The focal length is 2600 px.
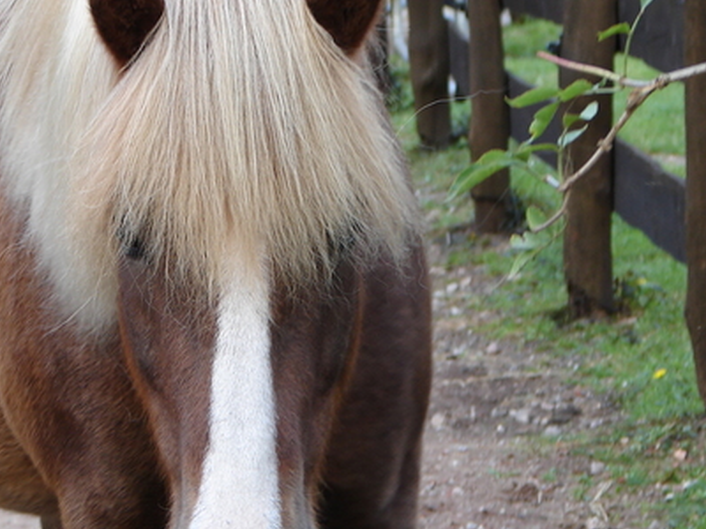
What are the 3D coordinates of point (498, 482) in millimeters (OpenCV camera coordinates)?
(434, 650, 7780)

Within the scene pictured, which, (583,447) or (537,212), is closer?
(537,212)

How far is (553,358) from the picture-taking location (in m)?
9.49

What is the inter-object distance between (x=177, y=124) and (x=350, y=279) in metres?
0.42

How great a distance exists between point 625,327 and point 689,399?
1.54 meters

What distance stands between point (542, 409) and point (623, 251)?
2818 millimetres

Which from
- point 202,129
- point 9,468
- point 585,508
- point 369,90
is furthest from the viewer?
point 585,508

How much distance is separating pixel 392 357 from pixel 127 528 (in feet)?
1.74

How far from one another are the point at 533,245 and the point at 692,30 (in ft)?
12.2

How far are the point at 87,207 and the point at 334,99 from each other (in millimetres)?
357

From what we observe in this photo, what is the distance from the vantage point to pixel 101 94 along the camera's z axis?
3.54 m

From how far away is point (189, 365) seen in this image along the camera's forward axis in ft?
10.6

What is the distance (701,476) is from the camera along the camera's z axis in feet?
24.1

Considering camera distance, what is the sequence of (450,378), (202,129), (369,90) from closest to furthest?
(202,129)
(369,90)
(450,378)

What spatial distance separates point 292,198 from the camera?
130 inches

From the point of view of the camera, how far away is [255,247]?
325 cm

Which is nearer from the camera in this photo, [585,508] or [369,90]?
[369,90]

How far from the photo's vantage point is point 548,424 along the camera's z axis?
27.9ft

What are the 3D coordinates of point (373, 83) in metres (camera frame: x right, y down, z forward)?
(0.03, -0.27, 3.91)

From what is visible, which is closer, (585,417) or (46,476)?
(46,476)

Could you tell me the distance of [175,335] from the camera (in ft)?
10.8

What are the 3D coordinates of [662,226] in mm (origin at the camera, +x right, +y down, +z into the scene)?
(1087, -133, 9171)

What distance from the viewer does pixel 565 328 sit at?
1000 cm
